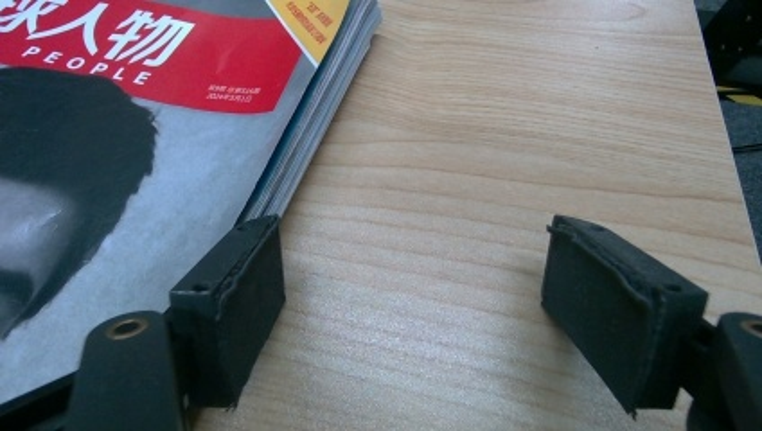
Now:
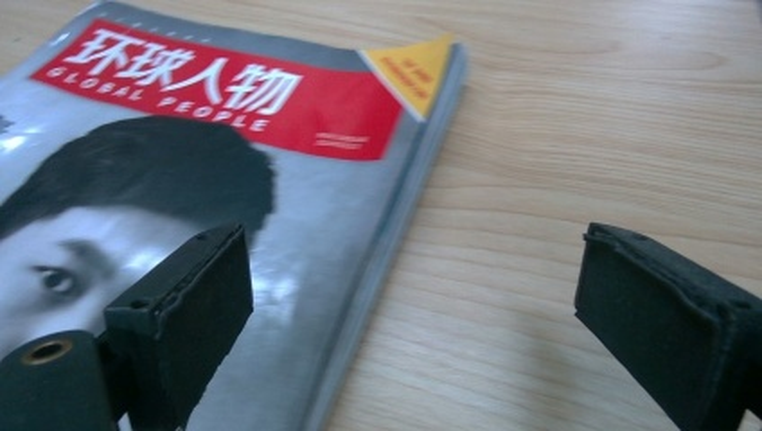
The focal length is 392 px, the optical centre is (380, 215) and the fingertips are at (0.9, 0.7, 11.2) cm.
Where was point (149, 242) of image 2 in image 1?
out of view
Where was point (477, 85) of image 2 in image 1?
[394, 35]
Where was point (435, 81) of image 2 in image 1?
[335, 24]
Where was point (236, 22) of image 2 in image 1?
out of view
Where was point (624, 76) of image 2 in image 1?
[547, 26]
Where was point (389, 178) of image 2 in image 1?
[277, 130]
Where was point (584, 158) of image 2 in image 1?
[502, 111]
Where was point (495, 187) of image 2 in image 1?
[404, 142]
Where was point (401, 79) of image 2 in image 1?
[302, 25]
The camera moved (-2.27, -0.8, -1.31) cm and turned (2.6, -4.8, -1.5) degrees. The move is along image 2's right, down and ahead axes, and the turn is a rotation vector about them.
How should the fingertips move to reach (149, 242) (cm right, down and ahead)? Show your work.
Same point in image 1: out of view, so can't triangulate
Depth ≈ 13.4 cm
Right of the camera = (x - centre x) * depth / focal length = (149 - 380) * 13.4 / 392 = -7.9 cm
Down from the camera = (y - centre y) * depth / focal length = (242 - 215) * 13.4 / 392 = 0.9 cm
Offset = (right, down, depth) - fingertips = (-7.9, 0.9, 13.4) - (0.9, 0.7, 11.2) = (-8.8, 0.2, 2.2) cm
Would the fingertips close on that exact spot? no
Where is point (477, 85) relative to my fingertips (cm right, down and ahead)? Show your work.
Same point in image 1: (394, 35)
Lens distortion: small
With the camera's turn undone = (394, 35) rotated by (-2.6, 4.8, 1.5) degrees = (431, 56)
Shift in x = 431 - 477 = -46 px
Pixels from centre = 431 - 380 = 51 px
Depth = (focal length * move right - pixels from centre * move ahead) / shift = (392 * (-2.27) - 51 * (-1.31)) / (-46) = (-889.84 - (-66.81)) / (-46) = -823.03 / (-46) = 17.9 cm
Right of the camera = (x - centre x) * depth / focal length = (477 - 380) * 17.9 / 392 = 4.4 cm
Down from the camera = (y - centre y) * depth / focal length = (85 - 215) * 17.9 / 392 = -5.9 cm
Offset = (right, down, depth) - fingertips = (4.4, -5.9, 17.9) - (0.9, 0.7, 11.2) = (3.5, -6.6, 6.7) cm
Would the fingertips close on that exact spot? no
